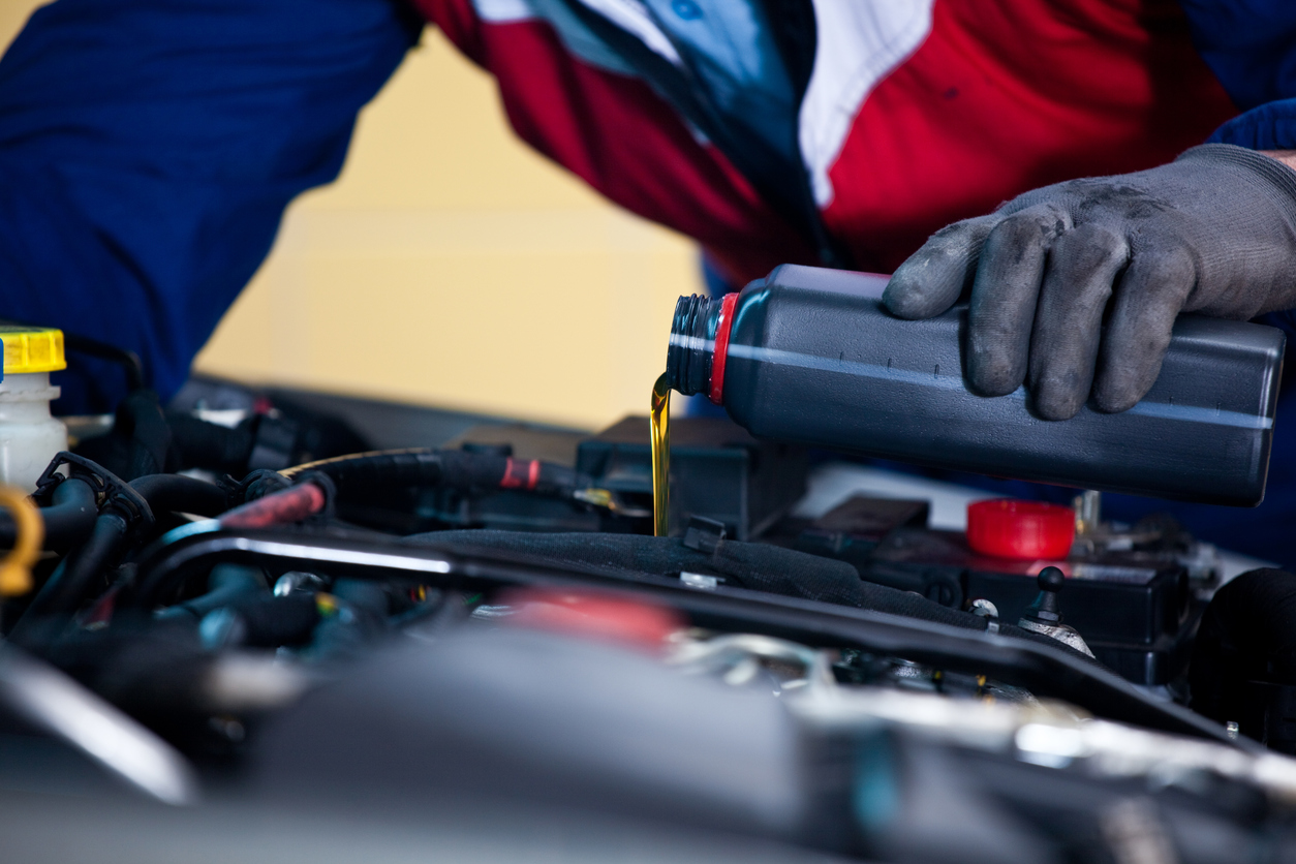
If I'm looking through this camera, how far away is the black rubber hose at (443,470)? The camera is separated from the black rubber hose at (443,470) by 0.538 meters.
If I'm looking through this camera, how far away is the black oil bottle at (930,409)? The camera is separated from the black oil bottle at (930,409) by 0.452 meters.
If I'm looking through this camera, how far away is the red cap at (1020,529)? The camera is separated from the red cap at (1020,529) by 0.512 meters.
If I'm looking through this camera, how far away is the red ring on bottle at (722,347)? The camera is separated from the red ring on bottle at (722,347) by 0.464 meters.
If I'm looking through this camera, how far away is pixel (442,466)? The camera is separated from pixel (442,466) by 0.538 meters.
If I'm looking through this camera, how far away is pixel (1127,335)? The camera is separated from pixel (1127,335) by 0.428 meters.
How far into the scene is pixel (1108,609), counting from the camera? Measured from the camera, pixel (1108,609) is 0.474 meters away.
Estimate the camera's range to pixel (1077,368). Pixel (1077,368) lies at roughly 0.436 meters from the camera.
